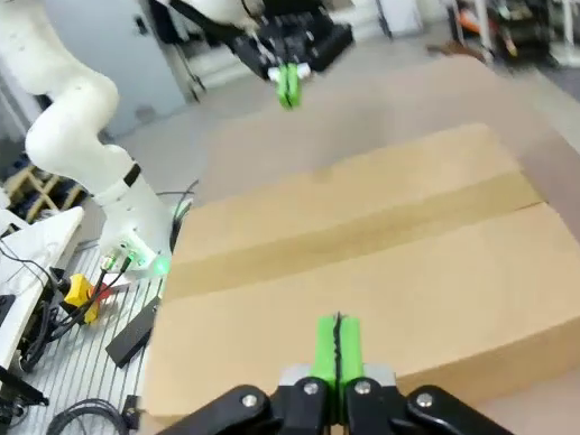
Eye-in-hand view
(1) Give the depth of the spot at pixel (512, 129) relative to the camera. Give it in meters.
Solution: 0.526
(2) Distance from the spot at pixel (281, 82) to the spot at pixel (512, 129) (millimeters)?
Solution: 379
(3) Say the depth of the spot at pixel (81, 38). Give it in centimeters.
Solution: 328.0
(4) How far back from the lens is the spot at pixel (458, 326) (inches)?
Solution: 9.3
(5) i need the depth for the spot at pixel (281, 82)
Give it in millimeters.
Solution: 358
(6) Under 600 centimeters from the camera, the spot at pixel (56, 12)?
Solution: Yes
